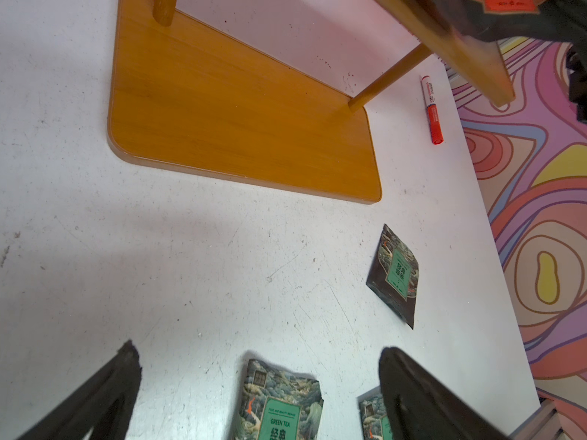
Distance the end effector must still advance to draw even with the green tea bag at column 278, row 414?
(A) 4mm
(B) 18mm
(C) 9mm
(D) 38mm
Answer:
D
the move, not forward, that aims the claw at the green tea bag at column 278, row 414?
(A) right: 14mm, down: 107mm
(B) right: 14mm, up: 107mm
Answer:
A
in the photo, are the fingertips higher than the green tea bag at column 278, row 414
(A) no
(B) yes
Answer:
B
